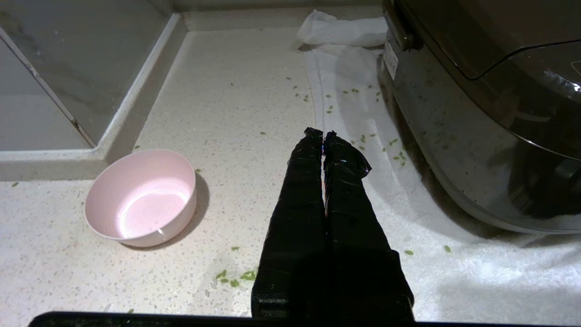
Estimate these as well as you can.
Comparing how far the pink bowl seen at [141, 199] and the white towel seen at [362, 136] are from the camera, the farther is the white towel.
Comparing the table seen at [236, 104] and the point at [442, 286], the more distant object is the table seen at [236, 104].
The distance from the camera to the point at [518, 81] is 209 millimeters.
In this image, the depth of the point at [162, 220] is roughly 324 millimeters.
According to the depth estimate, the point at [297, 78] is 468 millimeters from the camera.
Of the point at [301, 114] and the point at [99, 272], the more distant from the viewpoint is the point at [301, 114].
